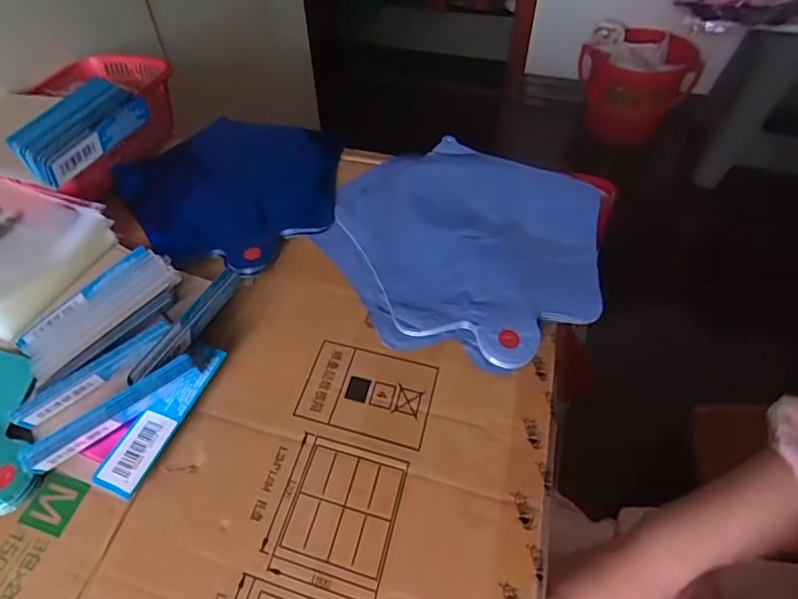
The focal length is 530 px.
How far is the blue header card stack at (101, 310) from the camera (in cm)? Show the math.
Endpoints: (31, 368), (168, 264)
Real span ~ 13.7 cm
Span in pixels = sqrt((168 - 31)**2 + (368 - 264)**2) = 172 px
Depth = focal length * real span / span in pixels = 530 * 13.7 / 172 = 42.2 cm
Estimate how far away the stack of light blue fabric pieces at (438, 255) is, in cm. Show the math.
Endpoints: (310, 237), (597, 236)
Real span ~ 25.3 cm
Span in pixels = sqrt((597 - 310)**2 + (237 - 236)**2) = 287 px
Depth = focal length * real span / span in pixels = 530 * 25.3 / 287 = 46.7 cm
